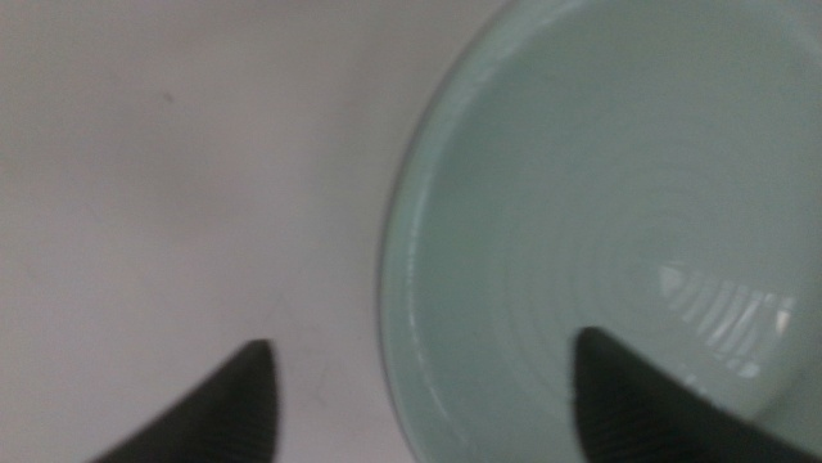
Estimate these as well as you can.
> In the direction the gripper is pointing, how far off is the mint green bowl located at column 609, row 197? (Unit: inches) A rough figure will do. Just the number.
3
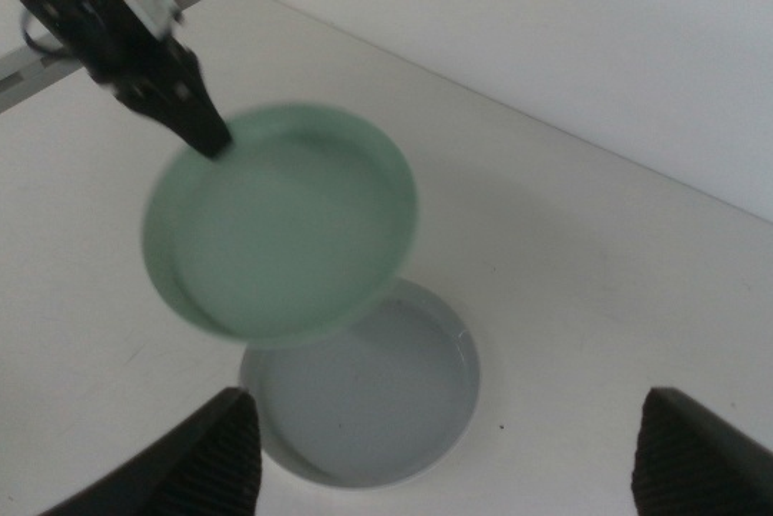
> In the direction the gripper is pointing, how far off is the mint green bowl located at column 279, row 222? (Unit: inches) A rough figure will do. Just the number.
13
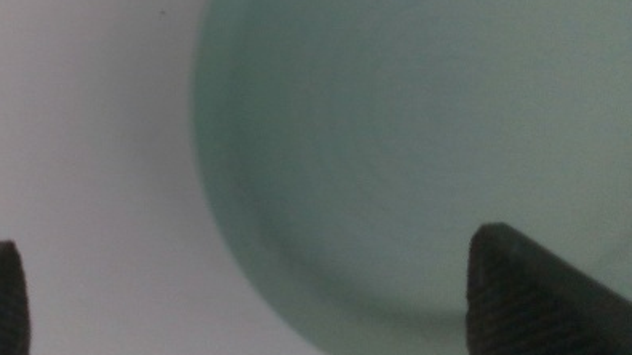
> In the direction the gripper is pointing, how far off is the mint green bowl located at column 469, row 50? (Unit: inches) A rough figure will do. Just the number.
5
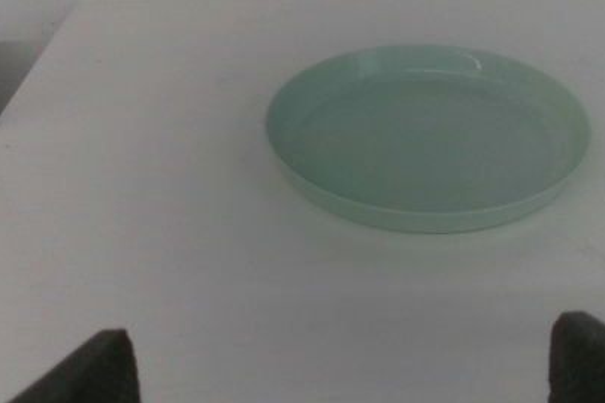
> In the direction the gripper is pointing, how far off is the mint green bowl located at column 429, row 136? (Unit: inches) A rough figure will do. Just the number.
12
